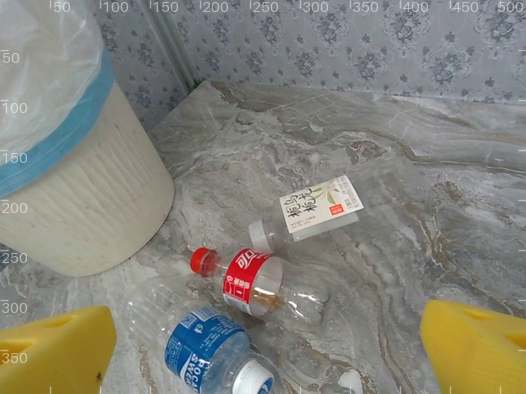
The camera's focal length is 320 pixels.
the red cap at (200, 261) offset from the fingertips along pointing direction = 0.214 metres
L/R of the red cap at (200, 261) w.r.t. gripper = left
